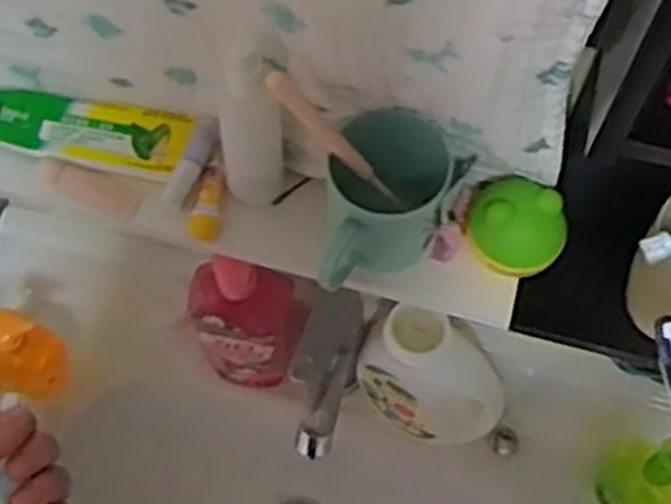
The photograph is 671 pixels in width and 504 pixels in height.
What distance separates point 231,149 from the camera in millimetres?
638

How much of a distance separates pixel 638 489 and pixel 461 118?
0.51 metres

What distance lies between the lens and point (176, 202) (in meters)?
0.68

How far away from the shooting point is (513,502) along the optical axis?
0.98m

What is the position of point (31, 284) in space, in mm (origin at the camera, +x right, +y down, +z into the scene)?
(-339, 36, 1015)

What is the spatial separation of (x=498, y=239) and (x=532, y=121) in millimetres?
96

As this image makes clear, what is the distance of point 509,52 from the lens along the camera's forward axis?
0.51 meters

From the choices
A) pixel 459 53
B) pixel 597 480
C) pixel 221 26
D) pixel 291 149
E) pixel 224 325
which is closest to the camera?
pixel 459 53

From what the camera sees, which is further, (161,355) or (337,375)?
(161,355)

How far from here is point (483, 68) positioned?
526mm

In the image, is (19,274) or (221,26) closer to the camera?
(221,26)

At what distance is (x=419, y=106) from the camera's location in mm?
578

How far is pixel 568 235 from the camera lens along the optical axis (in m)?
0.65

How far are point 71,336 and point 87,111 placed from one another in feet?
1.20

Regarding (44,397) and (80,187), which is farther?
(44,397)

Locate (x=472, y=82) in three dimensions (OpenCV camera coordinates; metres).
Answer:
(0.080, -0.099, 0.541)

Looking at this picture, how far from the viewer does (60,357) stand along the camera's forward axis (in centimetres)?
97.7

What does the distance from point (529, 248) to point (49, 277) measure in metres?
0.59

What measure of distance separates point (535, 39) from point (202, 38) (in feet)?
0.73

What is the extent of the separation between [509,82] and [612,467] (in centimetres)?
54.5

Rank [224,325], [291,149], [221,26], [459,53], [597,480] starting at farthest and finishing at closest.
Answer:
[597,480], [224,325], [291,149], [221,26], [459,53]

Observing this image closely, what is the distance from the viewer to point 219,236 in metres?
0.69

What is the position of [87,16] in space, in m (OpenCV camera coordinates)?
(-0.171, -0.163, 0.623)
